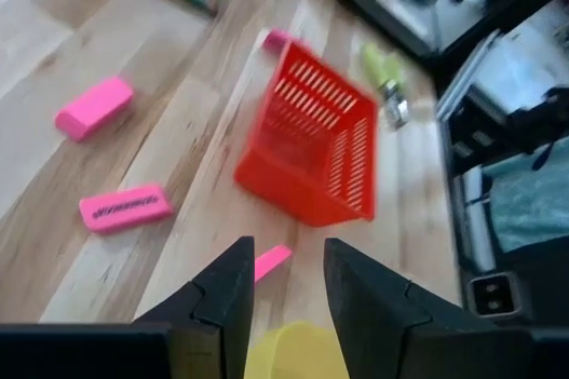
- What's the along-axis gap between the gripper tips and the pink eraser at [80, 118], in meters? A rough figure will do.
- Something like 0.14 meters.
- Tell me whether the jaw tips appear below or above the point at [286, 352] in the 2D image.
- The jaw tips appear above the point at [286, 352] in the 2D image.
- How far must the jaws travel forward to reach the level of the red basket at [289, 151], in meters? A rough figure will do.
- About 0.26 meters.
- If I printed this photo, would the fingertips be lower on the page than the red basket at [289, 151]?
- Yep.
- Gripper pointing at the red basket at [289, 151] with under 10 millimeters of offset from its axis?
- nope
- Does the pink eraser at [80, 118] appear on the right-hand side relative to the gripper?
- nope
